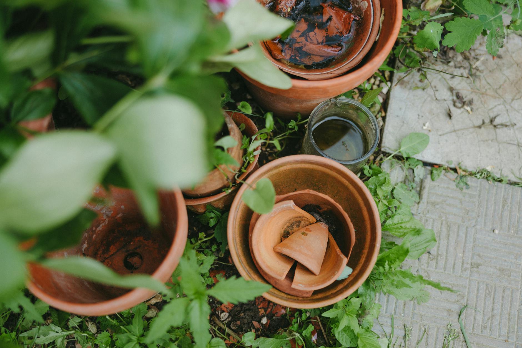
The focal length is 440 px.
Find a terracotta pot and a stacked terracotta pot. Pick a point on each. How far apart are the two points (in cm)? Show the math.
Terracotta pot: at (116, 253), depth ≈ 54.8 cm
Stacked terracotta pot: at (307, 232), depth ≈ 49.8 cm
Offset across the image ≈ 23.6 cm
Depth offset = 54.8 - 49.8 = 5.0 cm
Distance = √(offset across the image² + depth offset²) = √(23.6² + 5.0²) = 24.1 cm
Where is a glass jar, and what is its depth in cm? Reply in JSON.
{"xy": [351, 118], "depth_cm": 59.2}
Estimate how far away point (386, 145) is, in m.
0.629
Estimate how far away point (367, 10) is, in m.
0.524
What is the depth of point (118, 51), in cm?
33.4
